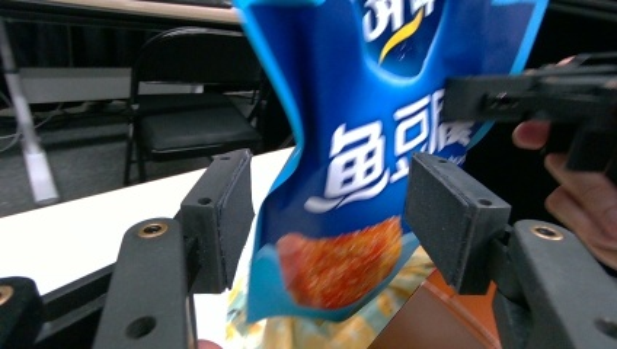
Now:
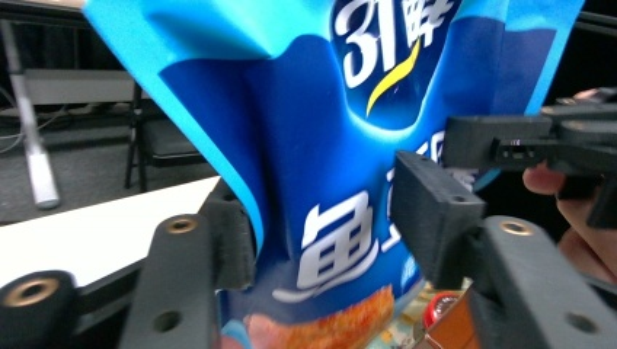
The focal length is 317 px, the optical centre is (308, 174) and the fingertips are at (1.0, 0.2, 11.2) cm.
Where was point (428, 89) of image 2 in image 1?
[429, 51]
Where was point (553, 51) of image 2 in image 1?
[532, 22]
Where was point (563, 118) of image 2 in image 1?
[542, 76]
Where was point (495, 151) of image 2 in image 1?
[485, 103]
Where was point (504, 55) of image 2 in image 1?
[491, 25]
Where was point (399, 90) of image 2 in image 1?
[405, 47]
